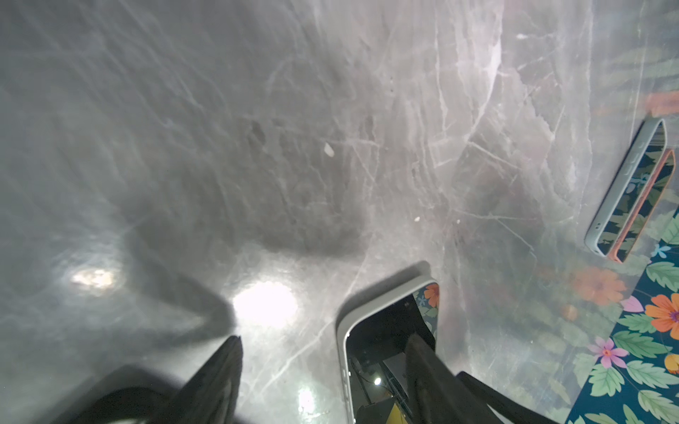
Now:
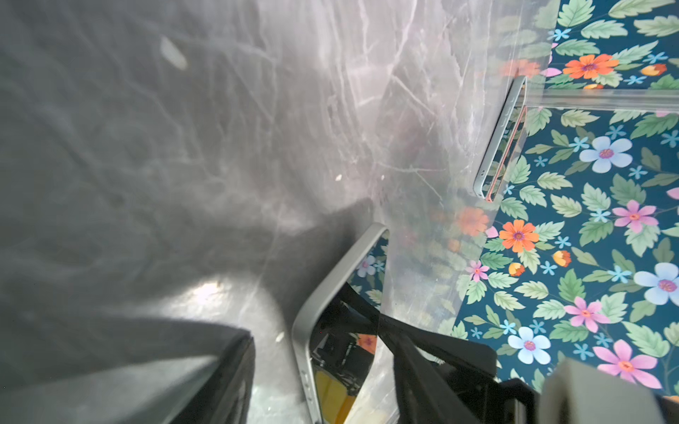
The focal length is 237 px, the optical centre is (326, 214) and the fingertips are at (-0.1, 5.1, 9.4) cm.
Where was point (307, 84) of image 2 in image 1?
[398, 156]
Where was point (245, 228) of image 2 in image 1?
[348, 247]
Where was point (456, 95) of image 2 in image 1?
[546, 149]
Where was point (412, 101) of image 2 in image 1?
[490, 159]
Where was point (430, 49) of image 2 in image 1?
[509, 116]
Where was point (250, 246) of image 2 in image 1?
[350, 260]
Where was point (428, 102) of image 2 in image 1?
[508, 158]
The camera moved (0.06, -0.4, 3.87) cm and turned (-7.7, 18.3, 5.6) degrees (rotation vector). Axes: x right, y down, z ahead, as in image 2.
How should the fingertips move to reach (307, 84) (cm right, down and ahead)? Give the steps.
In image 1: (398, 156)
Lens distortion: small, but non-square pixels can throw off triangulation
Depth by eye ≈ 7.8 cm
Right of the camera ≈ -0.6 cm
Down from the camera ≈ -4.1 cm
Offset = (right, down, depth) - fingertips = (-0.6, -4.1, 7.8) - (-0.1, 5.1, 9.4) = (-0.5, -9.2, -1.6) cm
Between the fingers? no
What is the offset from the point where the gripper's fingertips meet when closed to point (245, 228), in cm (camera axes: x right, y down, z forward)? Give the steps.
In image 1: (348, 247)
Lens distortion: small
Corrected for the turn = (348, 247) rotated by (7.7, -18.3, -5.6) degrees = (273, 216)
Parallax in x = 273 - 245 = 28 px
Pixels from centre = 273 - 326 = -53 px
Depth = (focal length * move right - pixels from centre * move ahead) / parallax = (237 * 0.06 - (-53) * 3.87) / 28 = (14.22 - (-205.11)) / 28 = 219.33 / 28 = 7.8 cm
Right of the camera = (x - centre x) * depth / focal length = (245 - 326) * 7.8 / 237 = -2.7 cm
Down from the camera = (y - centre y) * depth / focal length = (228 - 214) * 7.8 / 237 = 0.5 cm
Offset = (right, down, depth) - fingertips = (-2.7, 0.5, 7.8) - (-0.1, 5.1, 9.4) = (-2.6, -4.6, -1.6) cm
Between the fingers? no
